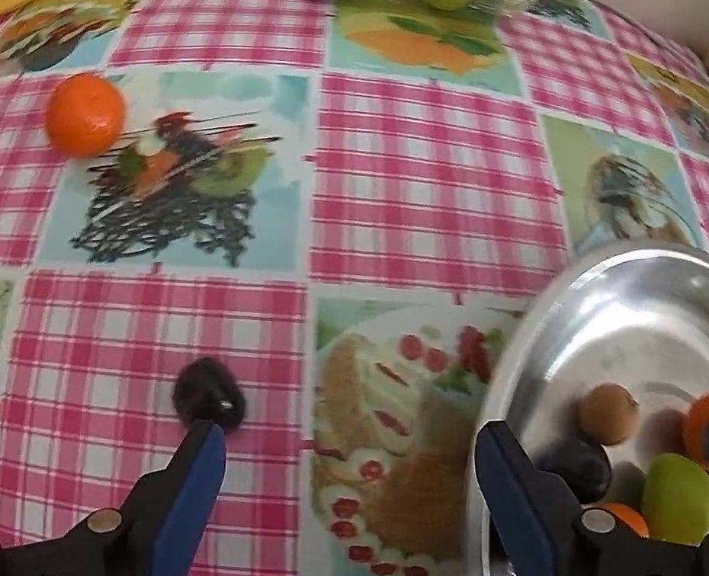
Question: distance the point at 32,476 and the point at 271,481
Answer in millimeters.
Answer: 93

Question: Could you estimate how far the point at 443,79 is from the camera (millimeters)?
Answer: 244

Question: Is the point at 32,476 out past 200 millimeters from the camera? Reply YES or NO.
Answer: NO

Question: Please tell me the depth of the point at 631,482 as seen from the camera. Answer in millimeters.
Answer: 167

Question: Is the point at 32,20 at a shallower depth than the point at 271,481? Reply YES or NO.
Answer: NO

